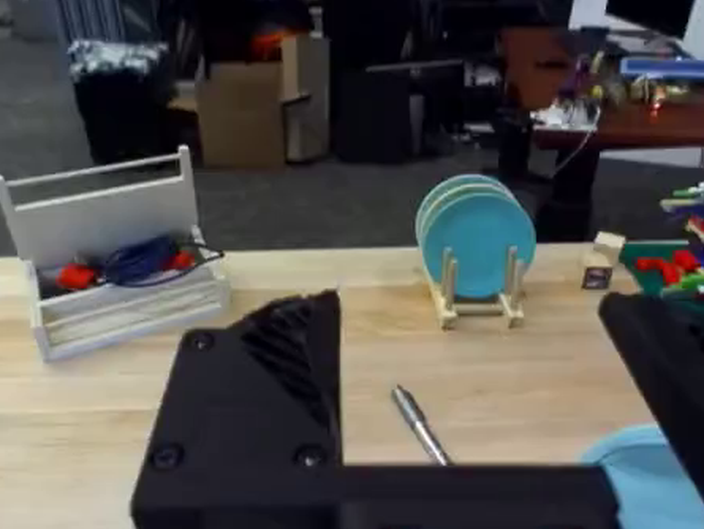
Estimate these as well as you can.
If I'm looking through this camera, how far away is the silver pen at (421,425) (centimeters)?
46.4 cm, roughly.

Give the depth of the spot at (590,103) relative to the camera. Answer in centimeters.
Maybe 147.5 cm.

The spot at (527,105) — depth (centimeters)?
The depth is 164.5 cm.

